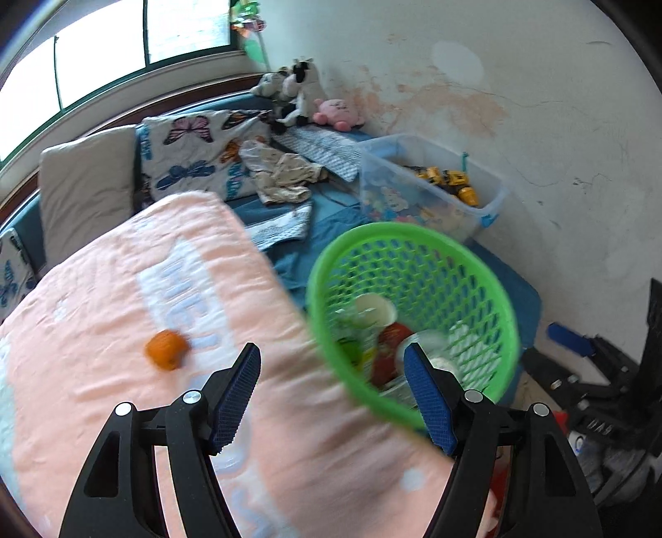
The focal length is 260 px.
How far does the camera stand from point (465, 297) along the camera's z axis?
1.135 ft

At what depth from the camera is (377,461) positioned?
0.551ft

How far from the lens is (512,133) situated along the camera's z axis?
515 mm

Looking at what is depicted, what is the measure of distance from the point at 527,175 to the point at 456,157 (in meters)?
0.254

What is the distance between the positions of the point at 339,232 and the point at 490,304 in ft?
1.803

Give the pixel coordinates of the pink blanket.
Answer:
(102, 331)

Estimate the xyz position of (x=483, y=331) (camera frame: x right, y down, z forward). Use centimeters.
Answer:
(21.6, 7.0, 30.8)

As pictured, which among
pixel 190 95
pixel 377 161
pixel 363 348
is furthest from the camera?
pixel 190 95

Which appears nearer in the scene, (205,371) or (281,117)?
(205,371)

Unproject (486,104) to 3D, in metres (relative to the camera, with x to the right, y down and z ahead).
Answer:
(0.477, -0.539, 0.525)

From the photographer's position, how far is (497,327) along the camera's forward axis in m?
0.281

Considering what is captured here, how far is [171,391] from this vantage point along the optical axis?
0.194 m

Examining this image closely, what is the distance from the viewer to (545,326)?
698mm

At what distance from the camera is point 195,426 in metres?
0.060

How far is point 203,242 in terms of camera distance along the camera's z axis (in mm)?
318

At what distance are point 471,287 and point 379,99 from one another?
0.872 meters

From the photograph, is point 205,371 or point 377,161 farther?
point 377,161

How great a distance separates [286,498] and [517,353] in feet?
0.934
